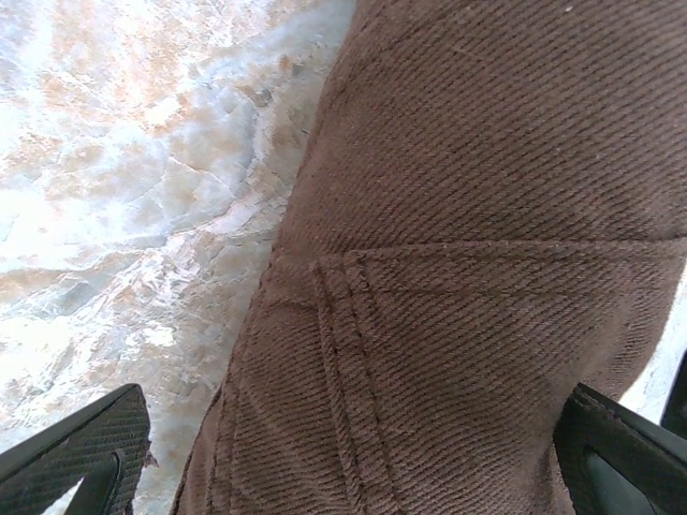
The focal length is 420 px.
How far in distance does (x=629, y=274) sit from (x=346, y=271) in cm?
5.5

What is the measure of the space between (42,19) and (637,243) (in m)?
0.151

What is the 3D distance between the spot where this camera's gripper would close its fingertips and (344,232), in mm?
40

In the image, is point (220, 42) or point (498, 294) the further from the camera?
point (220, 42)

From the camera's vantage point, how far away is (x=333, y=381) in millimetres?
95

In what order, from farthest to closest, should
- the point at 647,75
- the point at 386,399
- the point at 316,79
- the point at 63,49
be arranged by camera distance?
the point at 316,79 > the point at 63,49 > the point at 386,399 > the point at 647,75

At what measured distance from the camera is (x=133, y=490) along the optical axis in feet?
0.296

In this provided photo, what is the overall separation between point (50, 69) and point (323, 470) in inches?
5.05

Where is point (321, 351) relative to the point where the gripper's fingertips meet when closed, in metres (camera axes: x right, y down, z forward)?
(-0.006, -0.012, 0.002)

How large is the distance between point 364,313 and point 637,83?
0.065 metres

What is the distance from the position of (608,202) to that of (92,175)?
0.436ft

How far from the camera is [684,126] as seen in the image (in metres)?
0.069

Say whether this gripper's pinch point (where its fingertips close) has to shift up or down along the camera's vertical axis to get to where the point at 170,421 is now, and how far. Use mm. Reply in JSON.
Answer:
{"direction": "down", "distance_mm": 25}

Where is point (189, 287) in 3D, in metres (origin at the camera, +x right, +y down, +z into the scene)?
(-0.052, 0.009, 0.144)

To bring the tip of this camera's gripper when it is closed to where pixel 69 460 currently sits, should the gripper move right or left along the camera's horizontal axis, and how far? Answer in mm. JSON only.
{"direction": "left", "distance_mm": 47}

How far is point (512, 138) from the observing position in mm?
73

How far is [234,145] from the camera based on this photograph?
139 millimetres

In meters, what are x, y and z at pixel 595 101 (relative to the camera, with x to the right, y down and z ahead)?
(0.042, -0.027, 0.070)

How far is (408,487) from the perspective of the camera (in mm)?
86

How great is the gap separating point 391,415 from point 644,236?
59 millimetres

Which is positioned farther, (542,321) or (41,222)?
(41,222)

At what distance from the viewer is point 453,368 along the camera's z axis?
0.277 ft

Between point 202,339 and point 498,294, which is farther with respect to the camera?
point 202,339

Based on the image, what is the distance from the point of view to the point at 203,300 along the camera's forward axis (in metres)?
0.147

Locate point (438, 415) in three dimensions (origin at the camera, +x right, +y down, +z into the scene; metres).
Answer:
(0.020, 0.032, 0.086)

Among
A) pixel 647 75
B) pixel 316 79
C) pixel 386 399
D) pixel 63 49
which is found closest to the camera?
pixel 647 75

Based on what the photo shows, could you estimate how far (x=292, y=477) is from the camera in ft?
0.317
